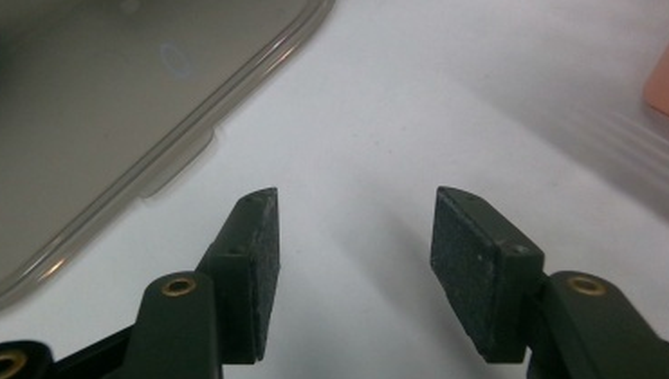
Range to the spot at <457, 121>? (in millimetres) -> It's about 148 millimetres away.
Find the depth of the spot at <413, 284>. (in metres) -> Roughly 0.128 metres from the viewpoint.
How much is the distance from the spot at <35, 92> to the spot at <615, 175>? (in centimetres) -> It's about 27.9 centimetres.
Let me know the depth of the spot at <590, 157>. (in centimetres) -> The depth is 13.0 centimetres.
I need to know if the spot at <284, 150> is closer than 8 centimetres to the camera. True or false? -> False.
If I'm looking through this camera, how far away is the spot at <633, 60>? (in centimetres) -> Roughly 14.0 centimetres.
